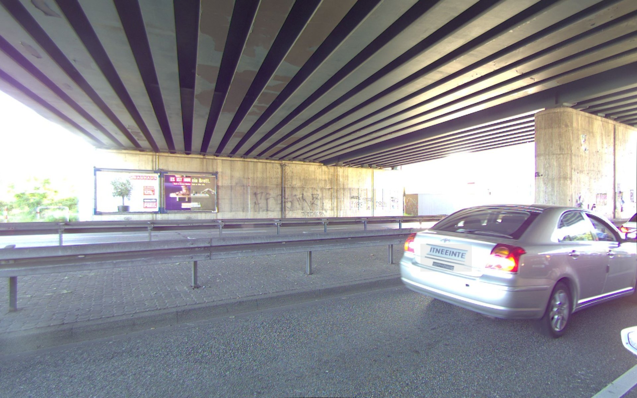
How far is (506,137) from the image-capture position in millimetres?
20117

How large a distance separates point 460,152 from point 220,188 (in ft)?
62.6

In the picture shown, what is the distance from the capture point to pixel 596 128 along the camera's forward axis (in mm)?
13417

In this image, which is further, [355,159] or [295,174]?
[355,159]

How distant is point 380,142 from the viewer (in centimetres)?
2447

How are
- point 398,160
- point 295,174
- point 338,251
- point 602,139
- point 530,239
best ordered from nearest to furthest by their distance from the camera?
point 530,239 < point 338,251 < point 602,139 < point 295,174 < point 398,160

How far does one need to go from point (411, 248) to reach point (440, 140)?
18.8m

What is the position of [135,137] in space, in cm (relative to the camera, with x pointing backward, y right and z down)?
(-1974, -1121, -369)

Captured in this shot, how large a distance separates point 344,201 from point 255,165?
9236 mm

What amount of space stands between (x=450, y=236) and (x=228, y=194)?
76.1 feet

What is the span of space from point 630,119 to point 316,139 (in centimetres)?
1575

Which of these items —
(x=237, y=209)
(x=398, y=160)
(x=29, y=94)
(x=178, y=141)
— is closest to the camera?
(x=29, y=94)

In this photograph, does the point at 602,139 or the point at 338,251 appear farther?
the point at 602,139

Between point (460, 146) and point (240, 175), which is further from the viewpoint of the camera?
point (240, 175)

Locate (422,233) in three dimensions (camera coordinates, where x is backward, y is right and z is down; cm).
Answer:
(-416, 130, 40)

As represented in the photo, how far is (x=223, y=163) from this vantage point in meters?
25.1

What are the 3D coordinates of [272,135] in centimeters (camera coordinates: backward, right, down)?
(-1914, -283, -370)

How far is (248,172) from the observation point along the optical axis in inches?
1029

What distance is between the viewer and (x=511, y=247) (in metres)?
3.38

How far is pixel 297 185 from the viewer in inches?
1116

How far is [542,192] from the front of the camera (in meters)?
12.3

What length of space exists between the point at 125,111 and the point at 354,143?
45.4ft

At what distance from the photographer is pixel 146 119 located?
15373 mm
